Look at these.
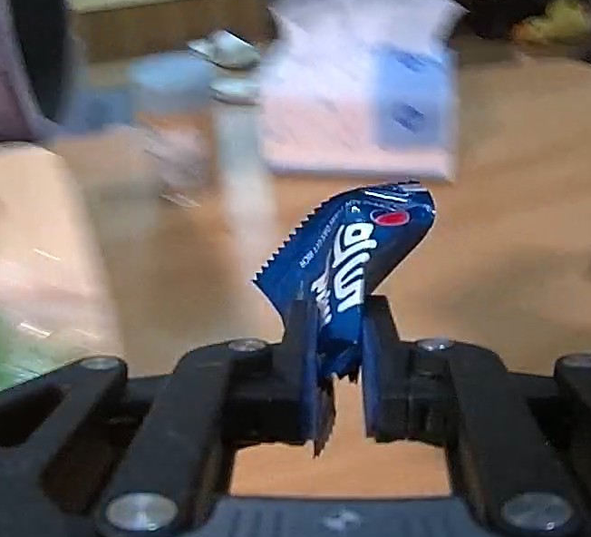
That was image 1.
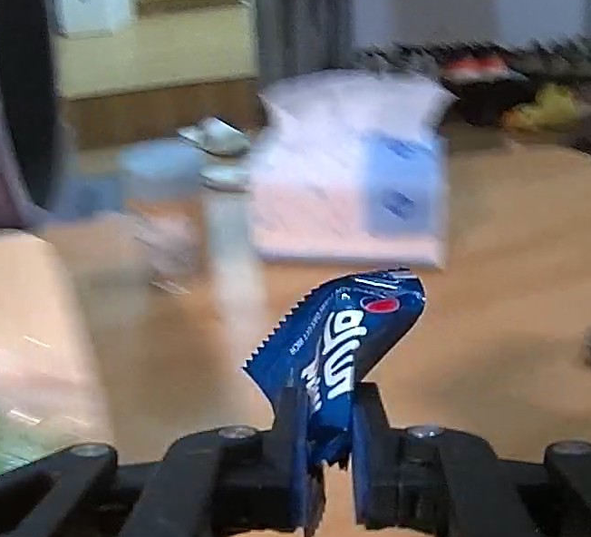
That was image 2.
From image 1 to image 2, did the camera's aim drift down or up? up
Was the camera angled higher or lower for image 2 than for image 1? higher
